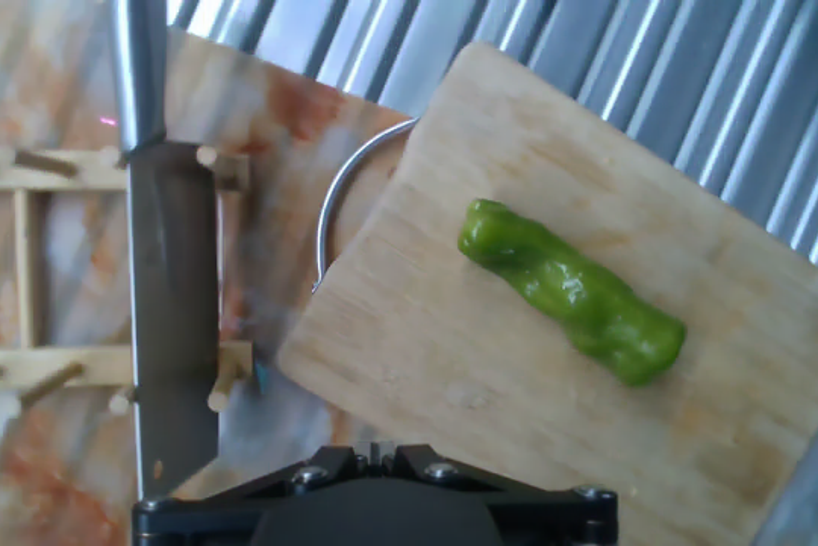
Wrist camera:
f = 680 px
Operator: Of the left or right border of the picture, which does the glossy green chili pepper at (618, 328) sit away from?
Robot: left
Operator: If the photo were rotated 360 degrees, which side would the glossy green chili pepper at (618, 328) end up on, left or right?
Robot: right
